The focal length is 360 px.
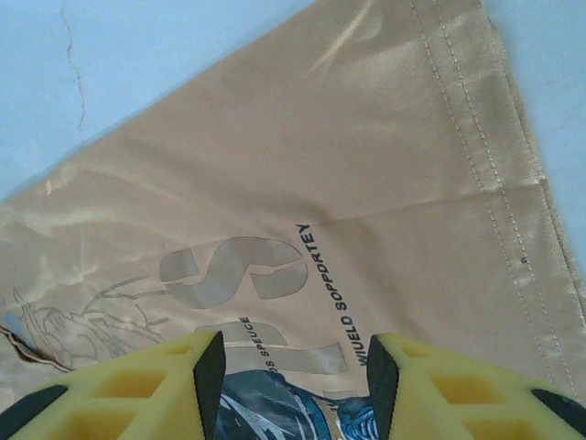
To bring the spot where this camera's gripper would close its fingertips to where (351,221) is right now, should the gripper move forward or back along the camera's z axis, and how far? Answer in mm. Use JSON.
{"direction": "forward", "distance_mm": 65}

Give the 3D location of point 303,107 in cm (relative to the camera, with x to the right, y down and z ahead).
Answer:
(0.5, -4.7, 14.9)

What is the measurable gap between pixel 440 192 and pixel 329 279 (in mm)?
66

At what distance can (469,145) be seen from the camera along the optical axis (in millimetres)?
130

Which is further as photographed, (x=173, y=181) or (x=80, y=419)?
(x=173, y=181)

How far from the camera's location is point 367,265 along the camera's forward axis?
0.538ft

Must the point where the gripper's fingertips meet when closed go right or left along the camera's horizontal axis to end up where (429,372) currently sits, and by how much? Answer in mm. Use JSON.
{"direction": "right", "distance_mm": 26}

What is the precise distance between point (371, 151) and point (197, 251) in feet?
0.369

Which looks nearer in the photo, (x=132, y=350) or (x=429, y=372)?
(x=429, y=372)

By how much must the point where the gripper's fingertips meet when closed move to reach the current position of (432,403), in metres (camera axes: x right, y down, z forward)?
(0.022, -0.003, -0.035)

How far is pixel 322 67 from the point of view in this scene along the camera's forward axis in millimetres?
140

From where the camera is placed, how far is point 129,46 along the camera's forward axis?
17.1 cm

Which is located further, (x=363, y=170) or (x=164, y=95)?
(x=164, y=95)

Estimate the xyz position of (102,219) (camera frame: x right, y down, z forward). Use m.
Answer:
(-0.119, 0.000, 0.225)

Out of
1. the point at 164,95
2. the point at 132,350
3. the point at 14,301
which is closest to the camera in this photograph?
the point at 164,95

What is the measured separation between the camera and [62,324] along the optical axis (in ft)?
0.959

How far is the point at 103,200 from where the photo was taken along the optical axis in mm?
218

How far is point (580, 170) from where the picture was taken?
120 millimetres

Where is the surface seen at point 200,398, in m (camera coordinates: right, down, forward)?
(-0.019, 0.037, 0.075)

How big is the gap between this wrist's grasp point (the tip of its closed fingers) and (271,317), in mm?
107

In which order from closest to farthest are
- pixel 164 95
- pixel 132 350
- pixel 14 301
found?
pixel 164 95 → pixel 132 350 → pixel 14 301

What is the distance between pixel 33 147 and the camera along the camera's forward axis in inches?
8.90

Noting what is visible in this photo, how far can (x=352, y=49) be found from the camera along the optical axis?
5.27 inches

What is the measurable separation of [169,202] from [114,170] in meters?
0.040

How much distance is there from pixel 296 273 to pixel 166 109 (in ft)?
0.340

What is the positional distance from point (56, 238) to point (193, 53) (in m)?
0.177

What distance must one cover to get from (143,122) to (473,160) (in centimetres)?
15.6
